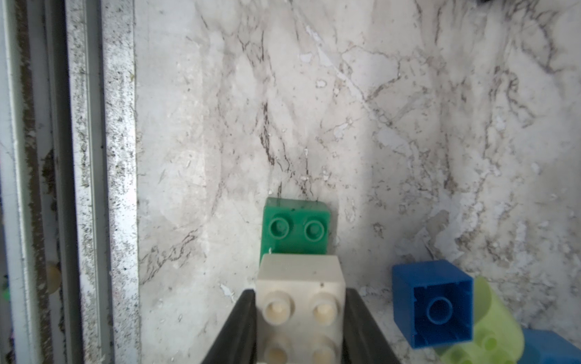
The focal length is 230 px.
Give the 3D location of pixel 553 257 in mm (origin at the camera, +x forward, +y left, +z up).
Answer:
(141, -160, -42)

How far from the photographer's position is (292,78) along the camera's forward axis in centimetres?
12.0

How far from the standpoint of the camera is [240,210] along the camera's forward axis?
0.13 m

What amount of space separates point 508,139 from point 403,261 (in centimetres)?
8.8

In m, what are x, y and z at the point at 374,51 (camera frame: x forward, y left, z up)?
(0.120, -0.045, 0.064)

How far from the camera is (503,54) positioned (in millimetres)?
123

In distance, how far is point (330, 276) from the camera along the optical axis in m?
0.09

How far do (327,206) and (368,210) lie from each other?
2.7cm

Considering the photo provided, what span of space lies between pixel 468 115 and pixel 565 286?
0.12 m

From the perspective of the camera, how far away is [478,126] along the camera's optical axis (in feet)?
0.42

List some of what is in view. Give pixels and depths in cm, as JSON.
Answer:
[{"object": "white square lego brick", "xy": [300, 320], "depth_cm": 8.3}, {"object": "blue brick", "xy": [432, 302], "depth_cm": 11.6}, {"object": "longer green brick", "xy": [295, 228], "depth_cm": 11.0}]

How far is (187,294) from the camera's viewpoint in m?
0.13

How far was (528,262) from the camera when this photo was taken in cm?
14.0

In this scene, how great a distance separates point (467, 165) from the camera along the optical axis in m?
0.13

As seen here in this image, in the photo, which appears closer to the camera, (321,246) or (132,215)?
(321,246)

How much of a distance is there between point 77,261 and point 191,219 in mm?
87

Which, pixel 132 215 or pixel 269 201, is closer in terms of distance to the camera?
pixel 269 201
